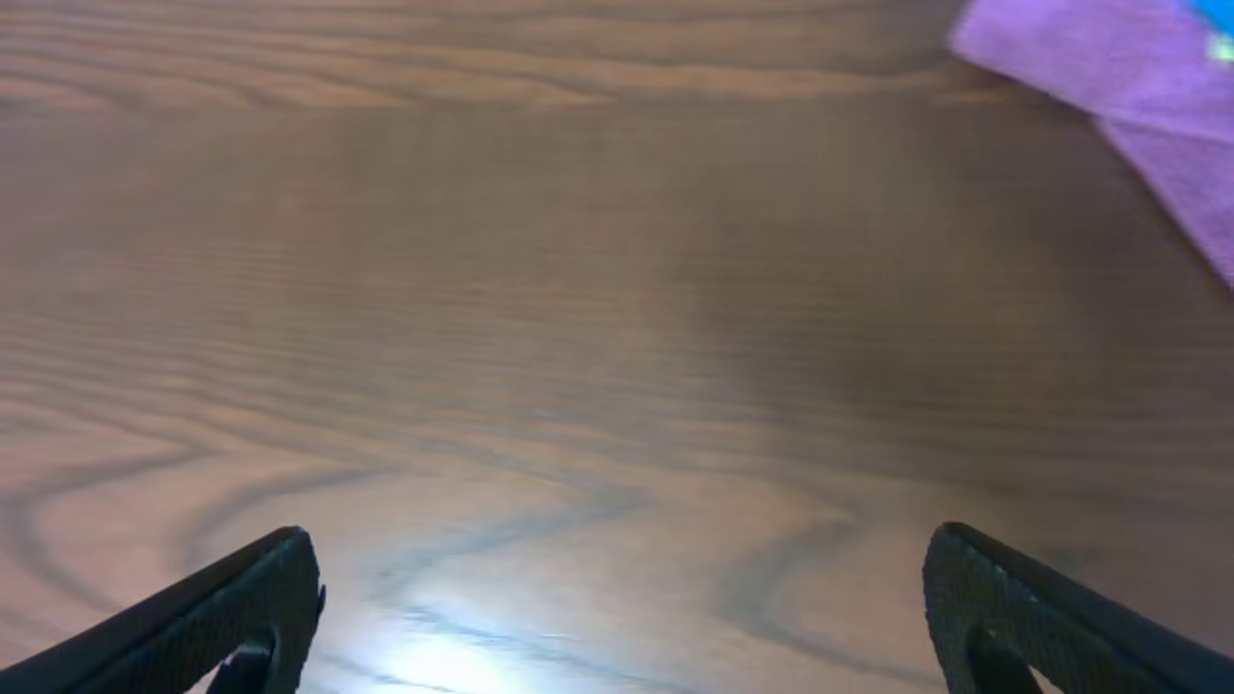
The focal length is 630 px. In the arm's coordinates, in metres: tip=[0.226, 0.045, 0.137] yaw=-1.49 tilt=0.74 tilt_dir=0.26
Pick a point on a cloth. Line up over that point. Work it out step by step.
Cloth: at (1111, 54)
Spot straight below the gripper: (675, 552)
Gap right in the image ~ 0.170 m
Gap up in the image ~ 0.182 m
Image right, in the arm's axes = (cos(yaw), sin(yaw)) = (cos(-1.49), sin(-1.49)) = (0.081, -0.997)
Image up, in the arm's axes = (-sin(yaw), cos(yaw)) = (0.997, 0.081)
Move = gap right * image right + gap up * image up = 0.170 * (0.081, -0.997) + 0.182 * (0.997, 0.081) = (0.195, -0.155) m
Target = tip + move = (0.226, 0.045) + (0.195, -0.155) = (0.421, -0.110) m
Length of the move = sqrt(0.195**2 + (-0.155)**2) = 0.249 m
Lined up before moving (within 0.02 m)? 0.249 >= 0.02, so no
